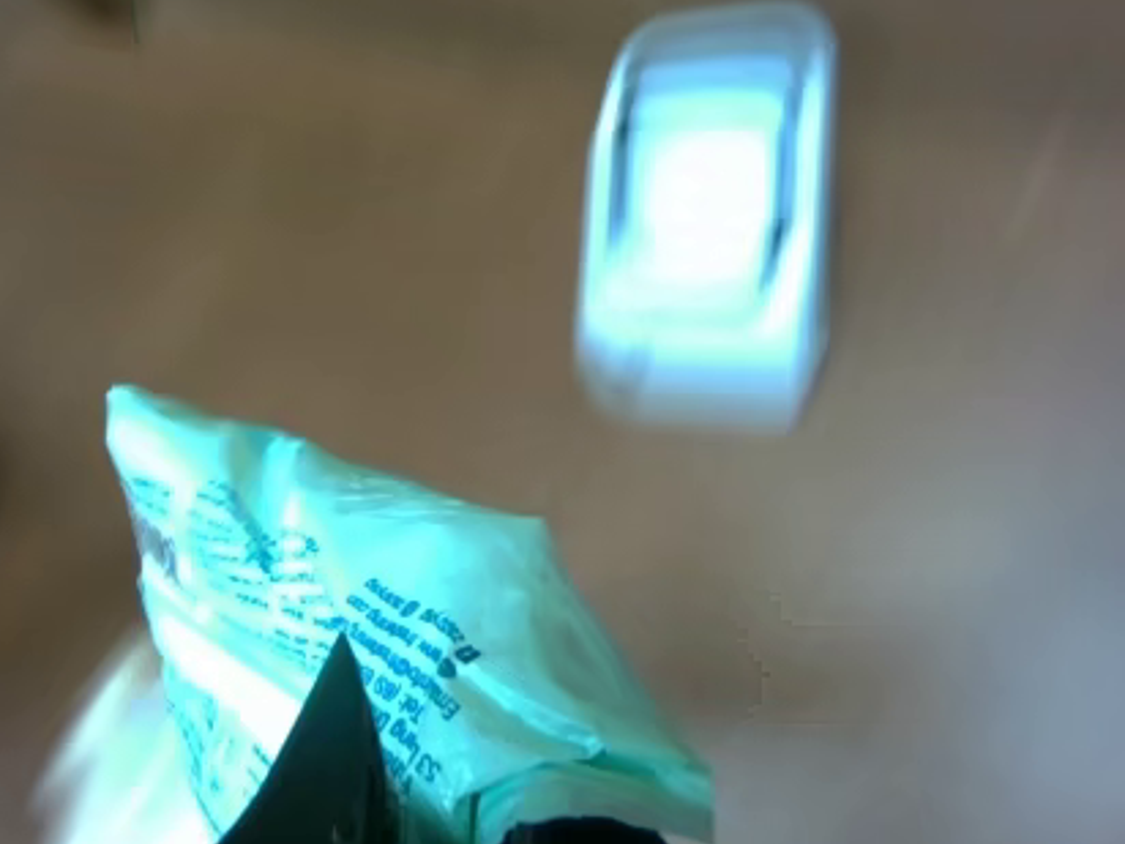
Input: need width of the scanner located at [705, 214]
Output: About 9.7 centimetres
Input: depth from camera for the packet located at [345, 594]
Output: About 9.8 centimetres
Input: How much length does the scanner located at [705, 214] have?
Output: About 19.5 centimetres
